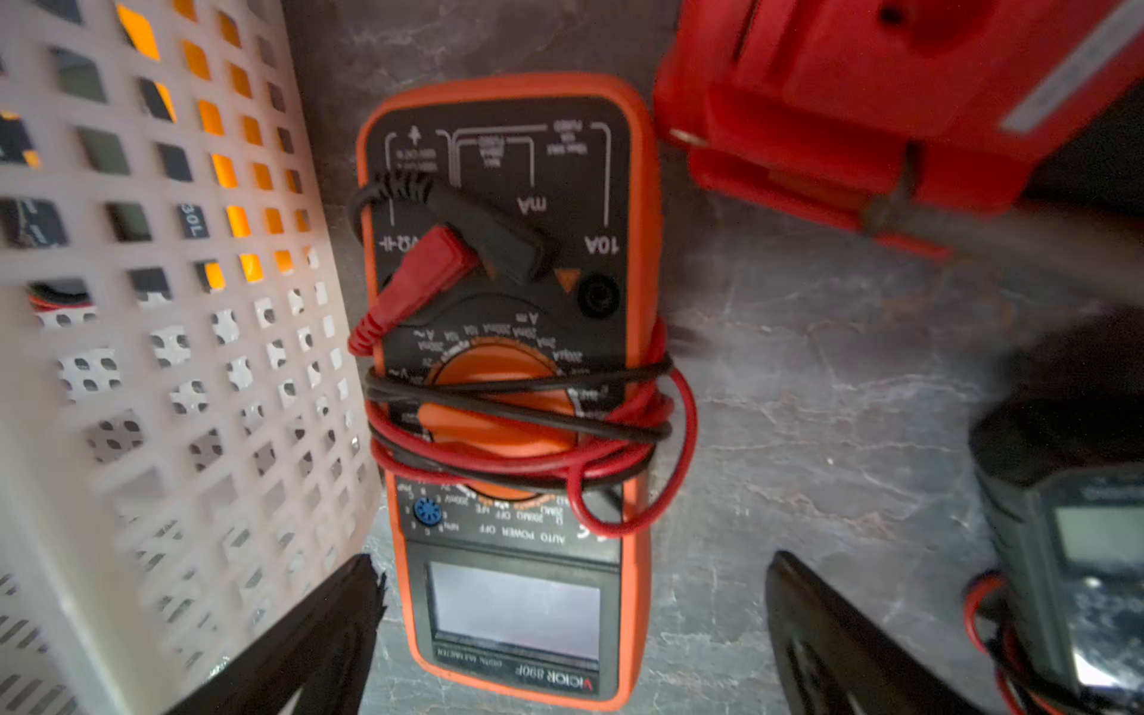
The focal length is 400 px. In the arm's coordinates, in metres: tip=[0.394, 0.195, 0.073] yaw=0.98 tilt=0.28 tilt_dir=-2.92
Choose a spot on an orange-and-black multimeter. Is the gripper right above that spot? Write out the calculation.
Orange-and-black multimeter: pixel (526, 597)
Where the gripper would land: (580, 530)
Gap right in the picture ≈ -0.017 m
Gap up in the picture ≈ -0.027 m
Picture right, in the arm's axes = (cos(yaw), sin(yaw)) = (cos(0.98), sin(0.98)) = (0.557, 0.830)
Picture up, in the arm's axes = (-sin(yaw), cos(yaw)) = (-0.830, 0.557)
Move = gap right × picture right + gap up × picture up = -0.017 × (0.557, 0.830) + (-0.027) × (-0.830, 0.557) = (0.013, -0.029) m
New position = tip + move = (0.394, 0.195) + (0.013, -0.029) = (0.407, 0.166) m
Length of the move = √(0.013² + (-0.029)²) = 0.032 m
Lined up (within 0.02 m)? 0.032 ≥ 0.02, so no
